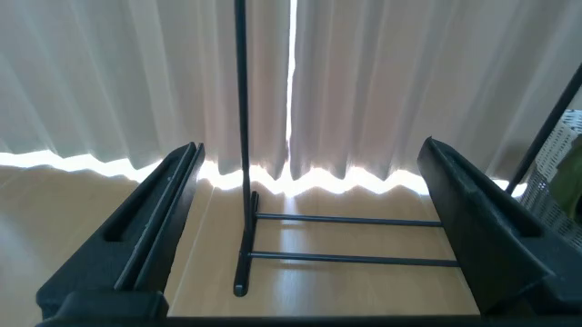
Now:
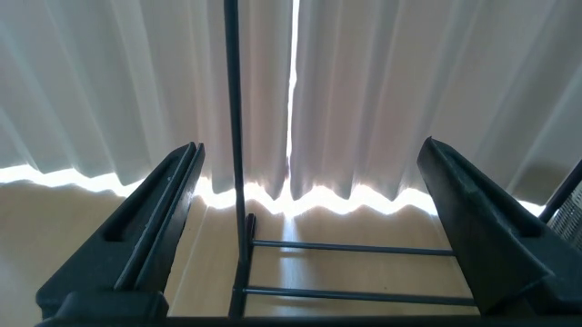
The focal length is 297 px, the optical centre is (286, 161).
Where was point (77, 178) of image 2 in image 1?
[93, 163]
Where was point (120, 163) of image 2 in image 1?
[133, 149]
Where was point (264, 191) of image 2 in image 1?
[266, 172]
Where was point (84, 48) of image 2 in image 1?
[105, 41]
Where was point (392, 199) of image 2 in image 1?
[383, 179]
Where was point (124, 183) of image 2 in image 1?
[136, 168]
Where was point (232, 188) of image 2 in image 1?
[237, 171]
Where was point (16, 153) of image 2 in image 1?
[38, 139]
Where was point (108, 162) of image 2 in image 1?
[122, 148]
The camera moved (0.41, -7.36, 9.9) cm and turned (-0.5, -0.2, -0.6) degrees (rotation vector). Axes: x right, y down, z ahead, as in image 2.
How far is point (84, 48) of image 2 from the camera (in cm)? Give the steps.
Same point in image 1: (105, 41)
Lens distortion: small
Corrected for the turn = (105, 41) rotated by (0.5, 0.2, 0.6) degrees = (107, 36)
Disparity in x = 107 - 84 = 23 px
Pixels from centre = 107 - 286 = -179 px
Depth = (focal length * move right - pixels from centre * move ahead) / disparity = (297 * 0.41 - (-179) * 9.9) / 23 = (121.77 - (-1772.1)) / 23 = 1893.87 / 23 = 82.3 cm
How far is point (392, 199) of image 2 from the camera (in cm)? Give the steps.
Same point in image 1: (383, 179)
Lens distortion: small
Corrected for the turn = (383, 179) rotated by (0.5, 0.2, 0.6) degrees = (384, 177)
Disparity in y = 177 - 199 = -22 px
Pixels from centre = 177 - 161 = 16 px
Depth = (focal length * move down - pixels from centre * move ahead) / disparity = (297 * (-7.36) - 16 * 9.9) / (-22) = (-2185.92 - 158.4) / (-22) = -2344.32 / (-22) = 106.6 cm
